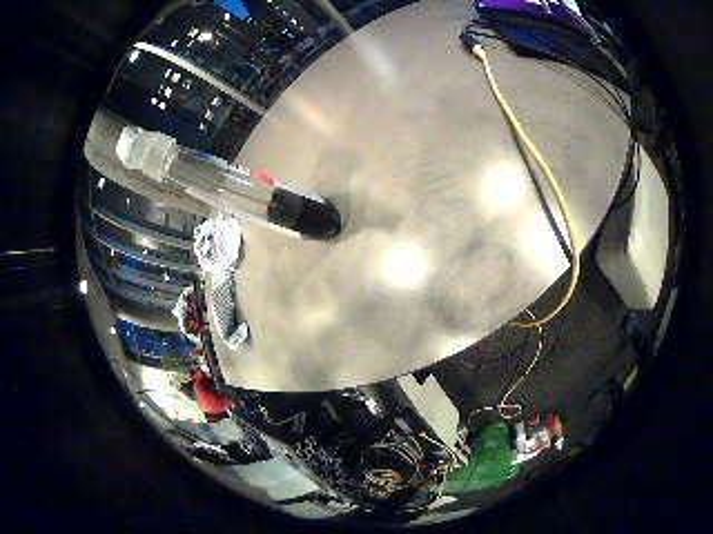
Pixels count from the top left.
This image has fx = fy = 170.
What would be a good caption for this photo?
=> A fisheye view of a pale tabletop with a clear tube-like object, a crumpled cloth and a yellow cable, with clutter below.
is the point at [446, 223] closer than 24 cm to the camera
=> Yes
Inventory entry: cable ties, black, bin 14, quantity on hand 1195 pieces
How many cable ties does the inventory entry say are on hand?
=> 1195 pieces
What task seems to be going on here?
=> Possibly handling items on a table
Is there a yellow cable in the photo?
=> Yes, a yellow cable runs across the right side of the table and hangs over its edge.
